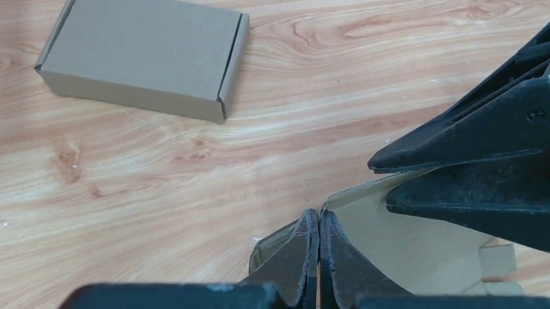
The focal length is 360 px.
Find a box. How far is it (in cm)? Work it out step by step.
Location: (143, 50)
Edges: (50, 35), (237, 69)
Span in the image = √((237 − 50)² + (69 − 35)²) = 190 px
Actual span ≈ 13.5 cm
Depth = focal length × actual span / span in the image = 360 × 13.5 / 190 = 25.6 cm
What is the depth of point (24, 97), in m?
0.266
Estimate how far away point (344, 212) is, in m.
0.155
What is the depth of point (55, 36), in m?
0.255
